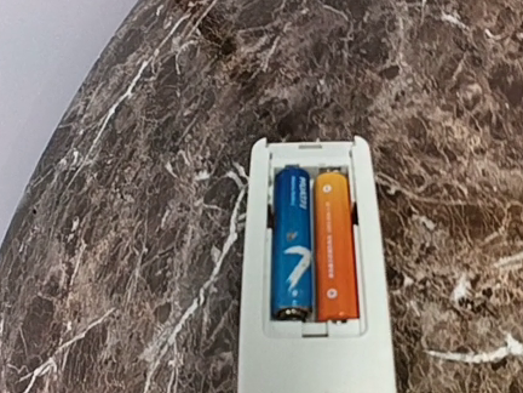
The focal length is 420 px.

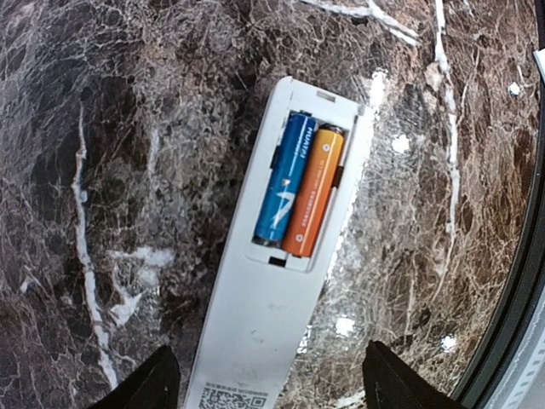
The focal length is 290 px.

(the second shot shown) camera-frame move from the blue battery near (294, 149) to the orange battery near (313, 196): 6 mm to the right, 15 mm down and 3 mm forward
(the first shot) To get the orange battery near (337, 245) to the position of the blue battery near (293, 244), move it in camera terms 11 mm to the left, 0 mm up and 1 mm forward.
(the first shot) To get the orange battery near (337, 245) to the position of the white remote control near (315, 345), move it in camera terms 6 mm to the left, 22 mm down and 14 mm back.
